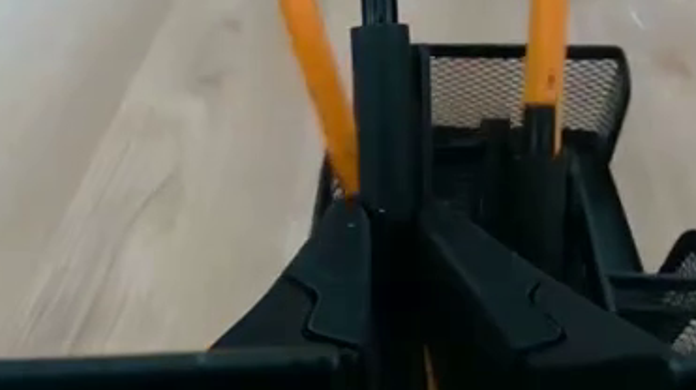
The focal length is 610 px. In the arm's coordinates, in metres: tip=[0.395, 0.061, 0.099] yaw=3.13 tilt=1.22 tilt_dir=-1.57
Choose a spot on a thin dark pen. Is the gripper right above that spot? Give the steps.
Thin dark pen: at (376, 70)
Going straight down, the gripper lands at: (391, 221)
Error right in the picture ~ -0.003 m
Error up in the picture ~ 0.012 m
Picture right, in the arm's axes = (cos(yaw), sin(yaw)) = (cos(3.13), sin(3.13)) = (-1.000, 0.012)
Picture up, in the arm's axes = (-sin(yaw), cos(yaw)) = (-0.012, -1.000)
Move = error right * picture right + error up * picture up = -0.003 * (-1.000, 0.012) + 0.012 * (-0.012, -1.000) = (0.003, -0.012) m
New position = tip + move = (0.395, 0.061) + (0.003, -0.012) = (0.398, 0.049) m
Length of the move = sqrt(0.003**2 + (-0.012)**2) = 0.012 m
Lined up (within 0.02 m)? 0.012 < 0.02, so yes
